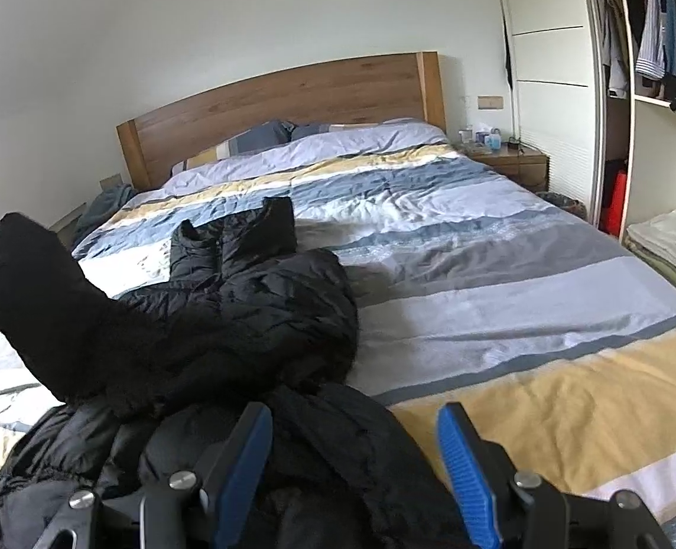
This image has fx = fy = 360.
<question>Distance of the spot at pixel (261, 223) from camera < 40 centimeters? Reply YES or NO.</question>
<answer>NO</answer>
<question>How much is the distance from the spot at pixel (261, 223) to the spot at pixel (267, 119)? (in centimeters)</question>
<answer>138.2 centimeters</answer>
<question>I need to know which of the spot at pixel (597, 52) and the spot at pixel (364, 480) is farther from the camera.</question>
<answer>the spot at pixel (597, 52)</answer>
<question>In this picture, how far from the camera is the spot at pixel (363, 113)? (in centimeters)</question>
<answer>187.2 centimeters</answer>
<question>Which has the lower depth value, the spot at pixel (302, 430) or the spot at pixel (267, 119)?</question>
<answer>the spot at pixel (302, 430)</answer>
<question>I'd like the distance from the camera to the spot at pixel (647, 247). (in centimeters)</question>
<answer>114.3 centimeters</answer>
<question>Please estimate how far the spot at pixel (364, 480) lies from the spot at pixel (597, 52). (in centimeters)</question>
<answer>177.1 centimeters</answer>
